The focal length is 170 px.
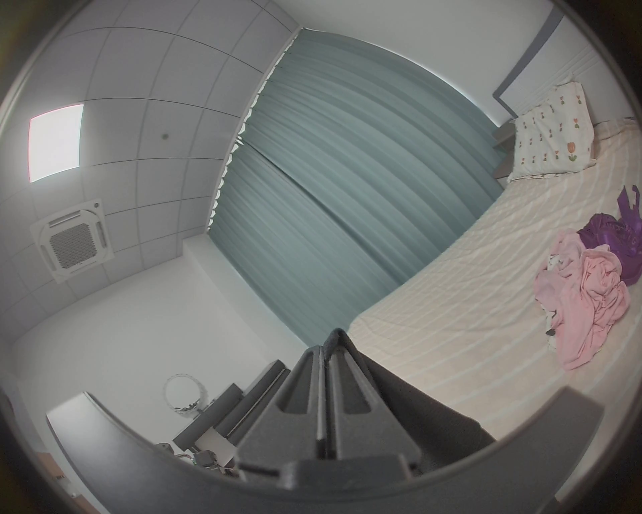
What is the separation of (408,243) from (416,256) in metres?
0.140

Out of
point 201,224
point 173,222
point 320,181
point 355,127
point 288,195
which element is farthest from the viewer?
point 201,224

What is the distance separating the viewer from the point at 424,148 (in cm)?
111.3

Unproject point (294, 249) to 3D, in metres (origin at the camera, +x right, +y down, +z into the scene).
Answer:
(-0.307, -0.097, 2.006)

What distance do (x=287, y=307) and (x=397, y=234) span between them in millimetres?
1745

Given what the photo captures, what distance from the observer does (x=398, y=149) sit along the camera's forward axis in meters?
1.203

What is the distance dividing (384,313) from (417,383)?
0.679 meters

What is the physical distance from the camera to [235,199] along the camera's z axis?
2200mm

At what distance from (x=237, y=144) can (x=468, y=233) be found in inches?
103.62

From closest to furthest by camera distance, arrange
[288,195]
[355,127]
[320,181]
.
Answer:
[355,127]
[320,181]
[288,195]

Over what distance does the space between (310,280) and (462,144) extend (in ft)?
6.628

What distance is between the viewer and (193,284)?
2.374 metres

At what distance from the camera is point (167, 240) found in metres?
2.125

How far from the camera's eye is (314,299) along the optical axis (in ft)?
6.968

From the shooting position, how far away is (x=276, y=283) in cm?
233.5

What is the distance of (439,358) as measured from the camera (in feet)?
1.465

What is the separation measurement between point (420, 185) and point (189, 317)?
3168mm

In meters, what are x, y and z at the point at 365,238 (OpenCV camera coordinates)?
(0.424, -0.184, 1.585)

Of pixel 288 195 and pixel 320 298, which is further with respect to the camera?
pixel 320 298

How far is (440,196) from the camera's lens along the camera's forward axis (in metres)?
1.180

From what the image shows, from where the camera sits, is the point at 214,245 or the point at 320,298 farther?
the point at 214,245

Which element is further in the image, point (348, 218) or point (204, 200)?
point (204, 200)

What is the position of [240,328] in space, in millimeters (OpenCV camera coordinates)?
(-1170, 1029, 2296)
